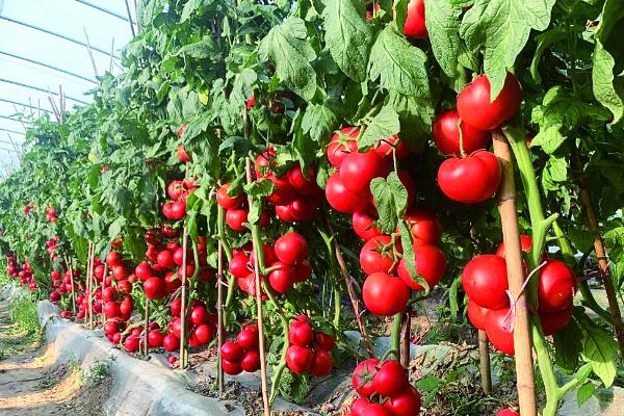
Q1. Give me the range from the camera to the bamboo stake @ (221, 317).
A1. The range from the camera to the bamboo stake @ (221, 317) is 2284 mm.

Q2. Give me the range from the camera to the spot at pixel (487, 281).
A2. The range from the camera to the spot at pixel (487, 281) is 1029 mm.

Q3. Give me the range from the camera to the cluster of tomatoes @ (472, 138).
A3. The range from the camera to the cluster of tomatoes @ (472, 138) is 1079 mm.

